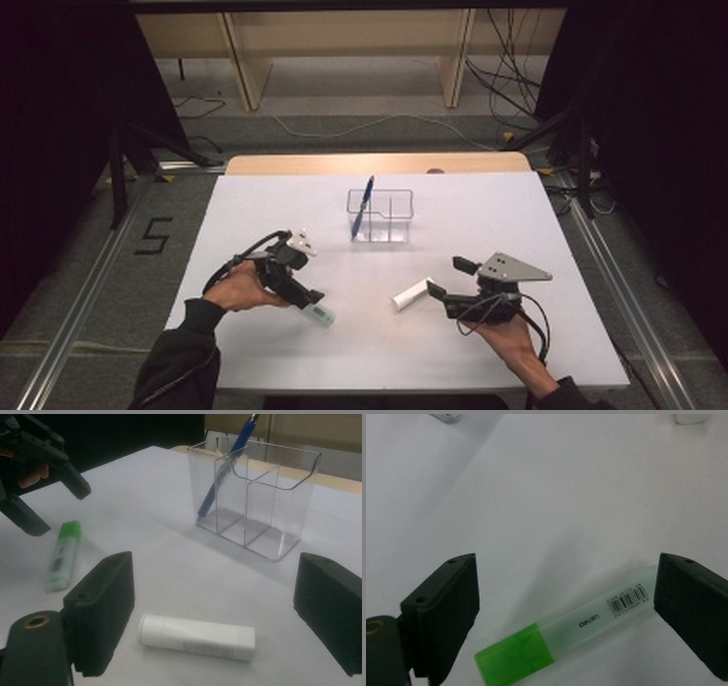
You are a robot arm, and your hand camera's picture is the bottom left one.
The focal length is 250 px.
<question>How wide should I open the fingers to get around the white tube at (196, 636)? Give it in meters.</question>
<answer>0.023 m</answer>
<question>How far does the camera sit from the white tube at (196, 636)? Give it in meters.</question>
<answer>0.183 m</answer>
